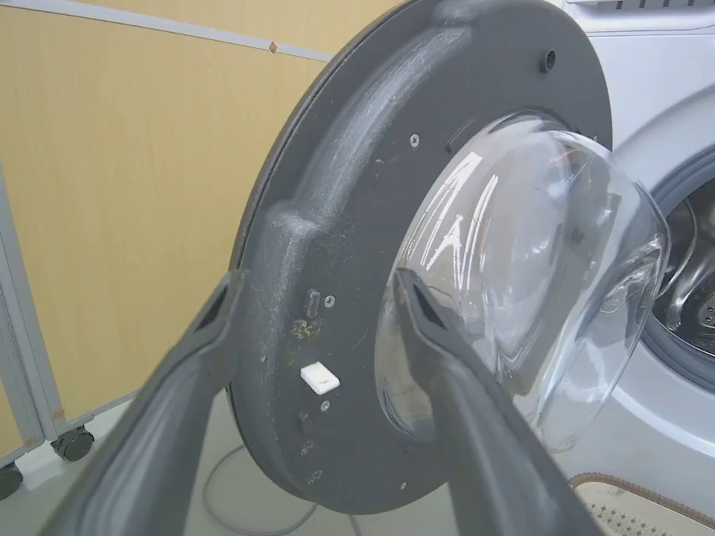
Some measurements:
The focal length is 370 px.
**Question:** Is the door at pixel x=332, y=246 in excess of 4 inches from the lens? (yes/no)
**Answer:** Yes.

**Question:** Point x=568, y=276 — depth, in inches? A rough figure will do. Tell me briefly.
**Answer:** That's 11 inches.

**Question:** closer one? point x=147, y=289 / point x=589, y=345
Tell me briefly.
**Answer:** point x=589, y=345

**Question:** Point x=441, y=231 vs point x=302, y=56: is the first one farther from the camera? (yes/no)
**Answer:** No.

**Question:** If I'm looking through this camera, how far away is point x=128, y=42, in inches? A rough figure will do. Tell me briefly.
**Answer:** About 21 inches.

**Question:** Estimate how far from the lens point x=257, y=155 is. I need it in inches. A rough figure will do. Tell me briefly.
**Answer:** I'd say 32 inches.

